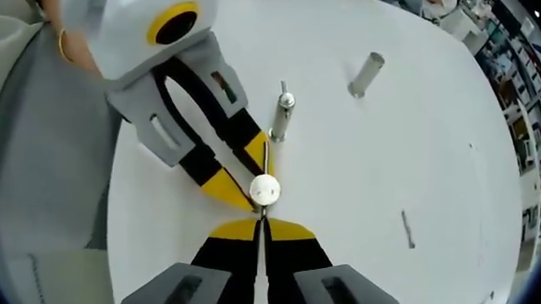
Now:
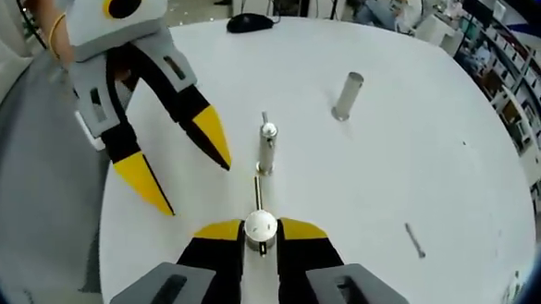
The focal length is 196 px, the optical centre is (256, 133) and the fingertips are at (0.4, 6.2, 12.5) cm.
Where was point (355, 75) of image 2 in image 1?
[376, 56]
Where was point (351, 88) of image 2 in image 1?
[371, 68]
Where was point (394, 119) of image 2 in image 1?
[407, 106]
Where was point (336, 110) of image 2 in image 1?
[352, 86]
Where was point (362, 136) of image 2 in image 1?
[375, 116]
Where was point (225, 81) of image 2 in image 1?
[245, 44]
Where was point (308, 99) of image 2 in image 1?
[327, 71]
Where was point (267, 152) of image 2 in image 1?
[282, 120]
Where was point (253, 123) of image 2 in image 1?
[272, 90]
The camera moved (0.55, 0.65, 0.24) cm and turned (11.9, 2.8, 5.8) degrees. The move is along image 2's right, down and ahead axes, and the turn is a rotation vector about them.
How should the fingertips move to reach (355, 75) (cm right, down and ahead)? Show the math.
Match in image 1: (376, 56)
Lens distortion: too large to triangulate
Depth ≈ 19.7 cm
Right of the camera ≈ 11.4 cm
Down from the camera ≈ -6.6 cm
Offset = (right, down, depth) - fingertips = (11.4, -6.6, 19.7) - (0.4, 6.2, 12.5) = (11.0, -12.8, 7.2) cm
Between the fingers? no
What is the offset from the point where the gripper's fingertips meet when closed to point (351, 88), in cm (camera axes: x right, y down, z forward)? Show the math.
Match in image 1: (371, 68)
Lens distortion: too large to triangulate
Depth ≈ 20.2 cm
Right of the camera ≈ 10.9 cm
Down from the camera ≈ -5.1 cm
Offset = (right, down, depth) - fingertips = (10.9, -5.1, 20.2) - (0.4, 6.2, 12.5) = (10.5, -11.3, 7.7) cm
Between the fingers? no
